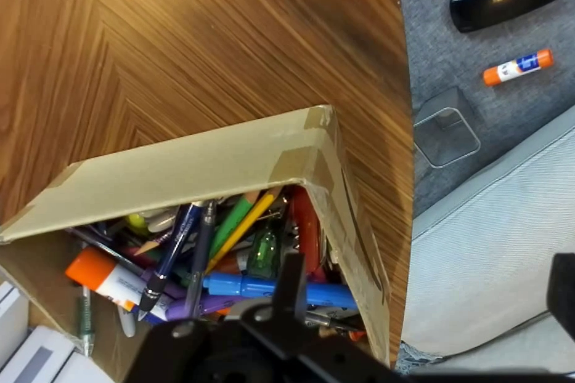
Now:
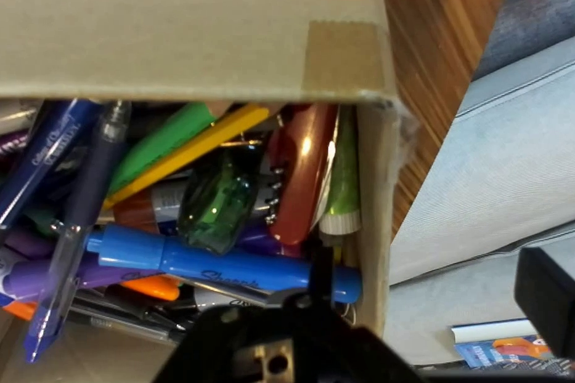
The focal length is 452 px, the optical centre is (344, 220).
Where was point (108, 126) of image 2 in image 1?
[206, 217]
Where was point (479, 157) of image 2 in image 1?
[526, 208]
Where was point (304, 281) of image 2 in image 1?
[322, 293]
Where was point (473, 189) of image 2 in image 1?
[529, 238]
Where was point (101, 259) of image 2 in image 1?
[210, 291]
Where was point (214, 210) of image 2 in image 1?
[261, 253]
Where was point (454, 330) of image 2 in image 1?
hidden
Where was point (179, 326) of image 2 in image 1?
hidden
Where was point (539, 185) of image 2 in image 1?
out of view
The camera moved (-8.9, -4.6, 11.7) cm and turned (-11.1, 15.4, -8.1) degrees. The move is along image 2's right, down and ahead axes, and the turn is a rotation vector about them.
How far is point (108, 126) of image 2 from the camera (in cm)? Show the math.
In image 1: (206, 217)
Lens distortion: small
Without the rotation = (206, 217) rotated by (11.1, -15.4, 8.1) degrees = (60, 89)
Disparity in x = 60 − 108 = -48 px
Pixels from centre = 60 − 344 = -284 px
Depth = (focal length × move right − pixels from centre × move ahead) ÷ disparity = (452 × (-8.9) − (-284) × 11.7) ÷ (-48) = (-4022.8 − (-3322.8)) ÷ (-48) = -700 ÷ (-48) = 14.6 cm
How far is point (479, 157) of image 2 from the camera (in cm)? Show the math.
In image 1: (526, 208)
Lens distortion: small
Without the rotation = (526, 208) rotated by (11.1, -15.4, 8.1) degrees = (404, 139)
Disparity in x = 404 − 479 = -75 px
Pixels from centre = 404 − 344 = 60 px
Depth = (focal length × move right − pixels from centre × move ahead) ÷ disparity = (452 × (-8.9) − 60 × 11.7) ÷ (-75) = (-4022.8 − 702) ÷ (-75) = -4724.8 ÷ (-75) = 63.0 cm
